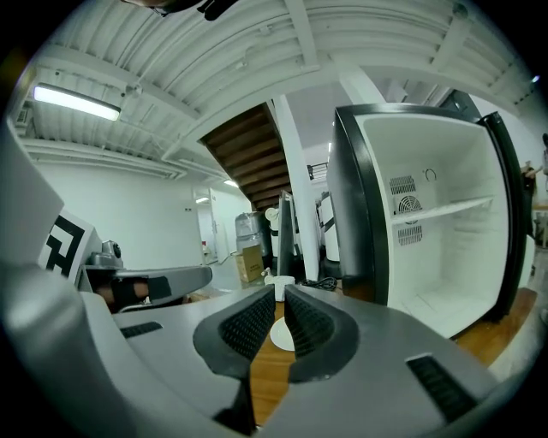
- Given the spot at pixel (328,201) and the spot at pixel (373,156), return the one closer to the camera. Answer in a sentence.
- That's the spot at pixel (373,156).
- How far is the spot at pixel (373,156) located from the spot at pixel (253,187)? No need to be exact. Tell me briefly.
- About 3.9 meters apart.
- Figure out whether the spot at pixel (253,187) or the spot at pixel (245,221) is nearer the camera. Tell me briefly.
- Looks like the spot at pixel (245,221).
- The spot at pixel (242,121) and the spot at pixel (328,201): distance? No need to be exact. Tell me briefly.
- Around 2.3 meters, point to point.
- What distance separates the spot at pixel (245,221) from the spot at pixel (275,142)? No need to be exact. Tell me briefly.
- About 2.0 meters apart.
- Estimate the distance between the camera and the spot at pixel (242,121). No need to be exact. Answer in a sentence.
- I'd say 2.3 meters.
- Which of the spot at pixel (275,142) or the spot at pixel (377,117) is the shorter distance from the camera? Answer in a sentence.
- The spot at pixel (377,117) is in front.
